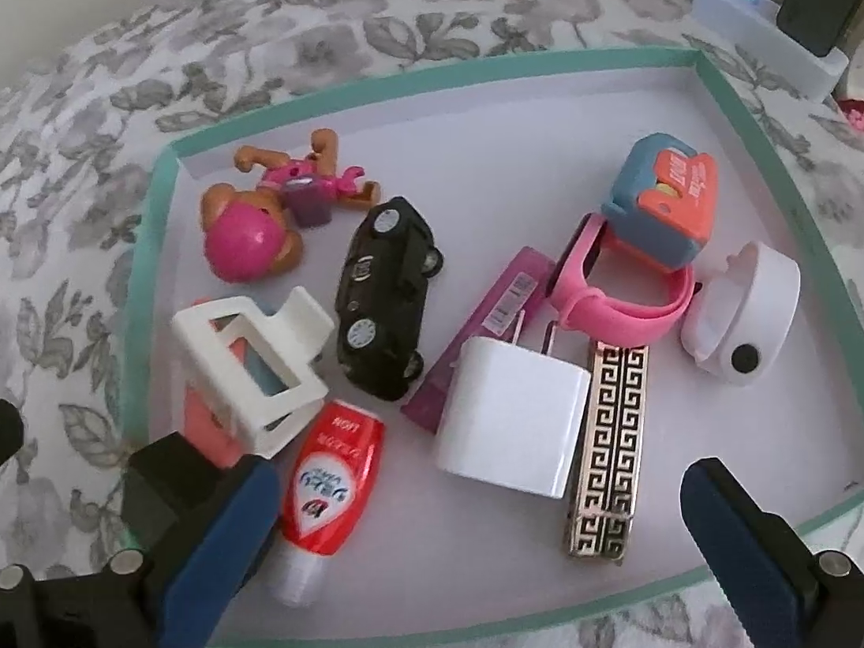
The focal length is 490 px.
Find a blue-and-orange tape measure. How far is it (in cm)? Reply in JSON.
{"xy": [665, 204], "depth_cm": 16.1}
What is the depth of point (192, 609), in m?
0.062
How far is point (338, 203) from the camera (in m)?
0.214
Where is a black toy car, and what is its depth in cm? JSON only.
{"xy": [385, 298], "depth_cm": 16.6}
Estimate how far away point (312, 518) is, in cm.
14.6
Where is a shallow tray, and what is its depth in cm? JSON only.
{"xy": [815, 235], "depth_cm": 17.2}
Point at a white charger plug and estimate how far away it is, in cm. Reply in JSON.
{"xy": [515, 417], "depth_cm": 14.3}
